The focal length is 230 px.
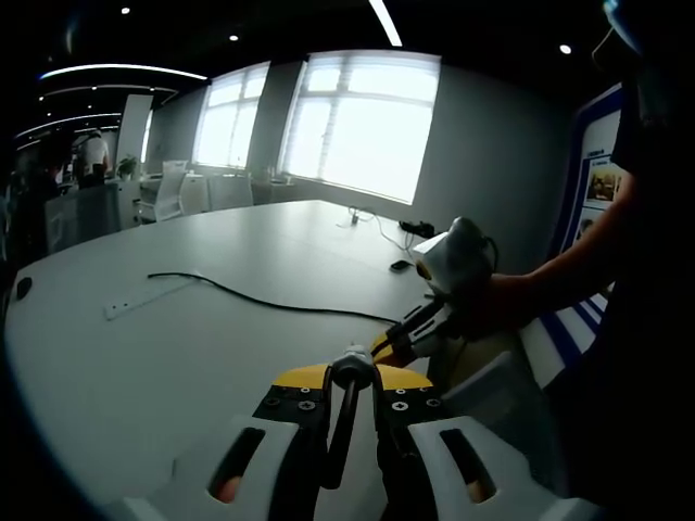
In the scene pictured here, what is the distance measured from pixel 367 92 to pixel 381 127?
50.0cm

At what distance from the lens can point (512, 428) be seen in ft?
0.54

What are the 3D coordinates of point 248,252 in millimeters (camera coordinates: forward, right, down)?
(720, -350, -36)

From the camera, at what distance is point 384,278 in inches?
30.20

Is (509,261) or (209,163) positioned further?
(209,163)

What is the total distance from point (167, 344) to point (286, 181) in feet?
8.63

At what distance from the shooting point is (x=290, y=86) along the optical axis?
7.874 feet

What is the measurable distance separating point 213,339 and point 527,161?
8.186 feet

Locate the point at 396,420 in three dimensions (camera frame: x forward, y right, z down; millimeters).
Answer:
(63, 15, 53)

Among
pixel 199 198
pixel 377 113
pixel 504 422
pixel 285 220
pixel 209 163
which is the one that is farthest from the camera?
pixel 209 163

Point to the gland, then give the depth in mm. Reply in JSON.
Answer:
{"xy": [352, 364], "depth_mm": 110}

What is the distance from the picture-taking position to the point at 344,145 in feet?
7.77

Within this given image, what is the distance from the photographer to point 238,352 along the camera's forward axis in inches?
13.47

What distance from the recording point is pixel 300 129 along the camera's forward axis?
254.2 centimetres

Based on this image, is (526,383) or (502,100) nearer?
(526,383)

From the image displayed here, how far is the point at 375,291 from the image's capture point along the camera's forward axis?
2.192ft

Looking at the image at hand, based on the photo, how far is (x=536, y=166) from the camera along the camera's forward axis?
1.49 m

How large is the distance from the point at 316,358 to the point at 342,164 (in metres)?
2.44
